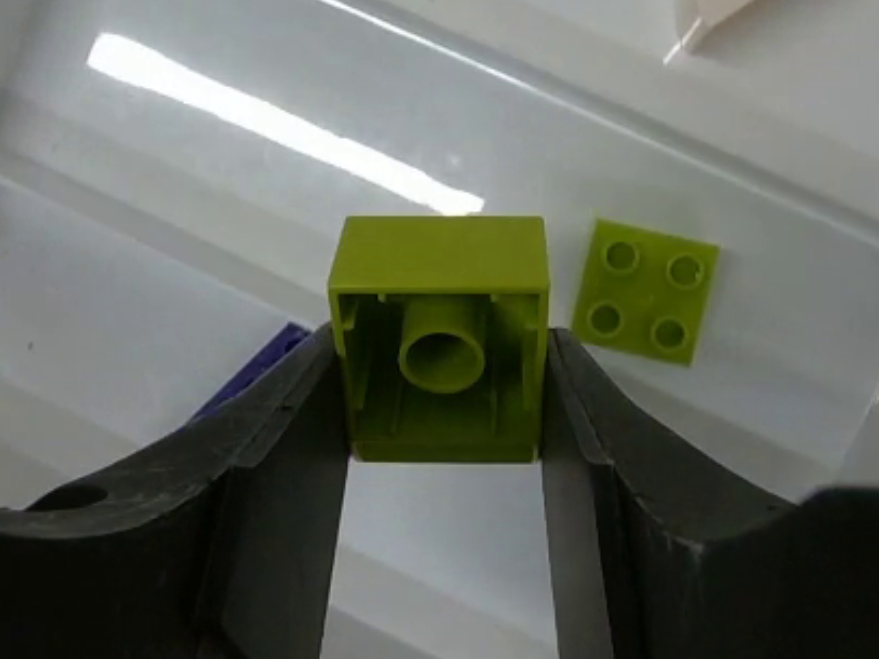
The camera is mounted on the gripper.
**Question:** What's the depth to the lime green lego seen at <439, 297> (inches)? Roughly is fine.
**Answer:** 5 inches

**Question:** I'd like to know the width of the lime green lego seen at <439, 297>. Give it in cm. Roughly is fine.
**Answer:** 3 centimetres

